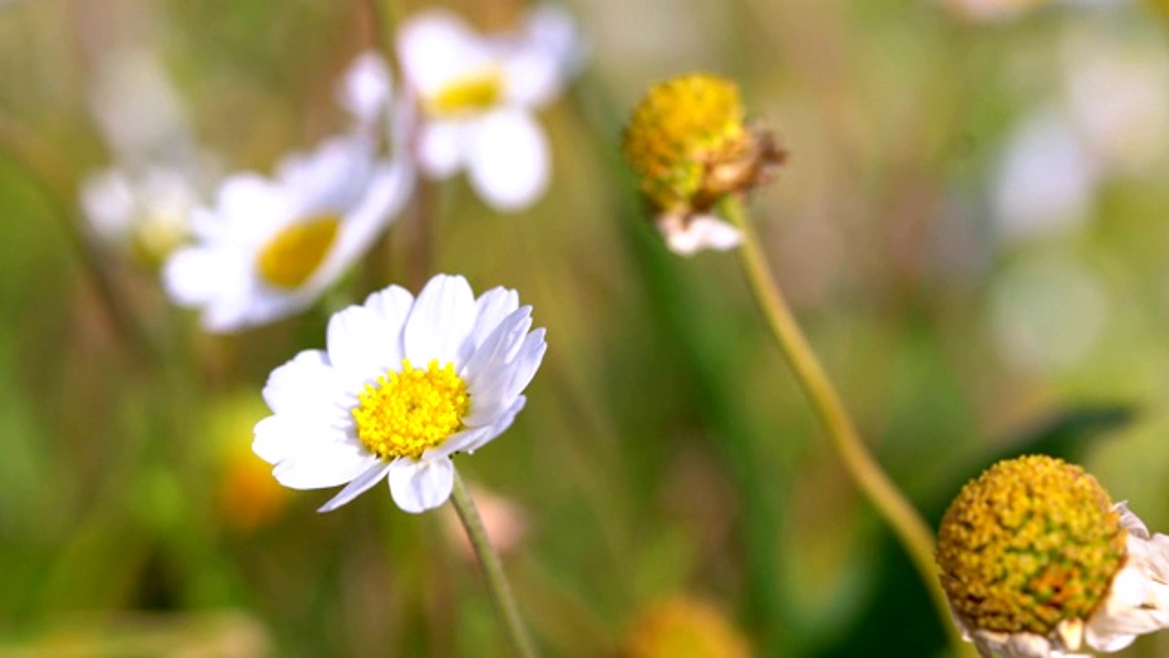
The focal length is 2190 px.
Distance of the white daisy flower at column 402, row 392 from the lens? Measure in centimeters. around 14.4 centimeters
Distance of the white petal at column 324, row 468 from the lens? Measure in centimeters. around 14.0 centimeters
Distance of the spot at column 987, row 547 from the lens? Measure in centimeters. around 12.9 centimeters
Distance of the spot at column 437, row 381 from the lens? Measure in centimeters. around 14.5 centimeters
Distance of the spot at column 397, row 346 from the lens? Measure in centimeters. around 14.9 centimeters
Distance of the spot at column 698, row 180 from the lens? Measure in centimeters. around 15.7 centimeters
